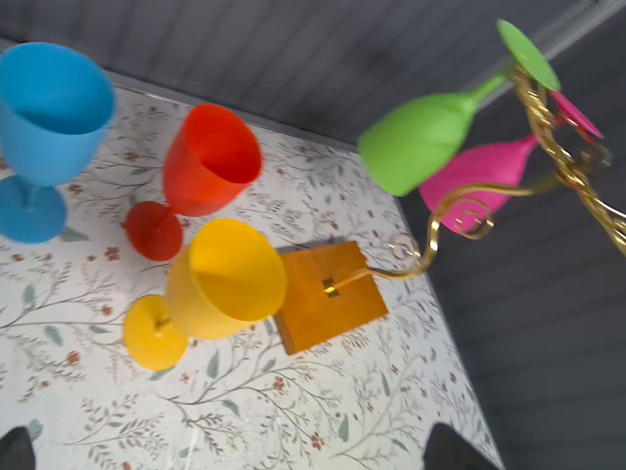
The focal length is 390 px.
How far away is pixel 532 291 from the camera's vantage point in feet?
2.559

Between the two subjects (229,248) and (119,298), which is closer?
(229,248)

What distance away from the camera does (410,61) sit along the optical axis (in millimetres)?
730

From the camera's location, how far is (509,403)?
31.26 inches

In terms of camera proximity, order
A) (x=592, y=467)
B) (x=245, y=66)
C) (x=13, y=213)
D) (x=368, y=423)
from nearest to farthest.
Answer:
(x=13, y=213), (x=368, y=423), (x=245, y=66), (x=592, y=467)

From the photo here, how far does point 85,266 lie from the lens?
37.0 centimetres

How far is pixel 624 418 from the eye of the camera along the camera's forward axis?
692 millimetres

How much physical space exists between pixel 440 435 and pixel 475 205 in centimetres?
46.3

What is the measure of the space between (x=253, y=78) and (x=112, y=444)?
0.526 meters

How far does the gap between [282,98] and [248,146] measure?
1.165 ft

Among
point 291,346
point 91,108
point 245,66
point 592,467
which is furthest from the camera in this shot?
point 592,467

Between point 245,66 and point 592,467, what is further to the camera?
point 592,467

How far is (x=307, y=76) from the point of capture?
0.674m

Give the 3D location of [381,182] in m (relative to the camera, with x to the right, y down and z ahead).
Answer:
(0.072, -0.056, 0.471)

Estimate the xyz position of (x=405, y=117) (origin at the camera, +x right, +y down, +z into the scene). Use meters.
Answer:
(0.092, -0.116, 0.442)

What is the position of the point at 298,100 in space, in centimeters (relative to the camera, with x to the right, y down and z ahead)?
(-3.3, -22.9, 71.9)

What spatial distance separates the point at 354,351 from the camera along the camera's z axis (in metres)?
0.596

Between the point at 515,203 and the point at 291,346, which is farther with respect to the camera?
the point at 515,203

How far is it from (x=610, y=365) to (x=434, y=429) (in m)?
0.740

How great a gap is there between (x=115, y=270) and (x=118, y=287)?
1.8 centimetres

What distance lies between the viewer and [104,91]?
0.284 metres

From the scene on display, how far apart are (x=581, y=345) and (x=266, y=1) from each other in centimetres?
68.7

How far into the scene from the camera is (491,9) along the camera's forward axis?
0.686 m
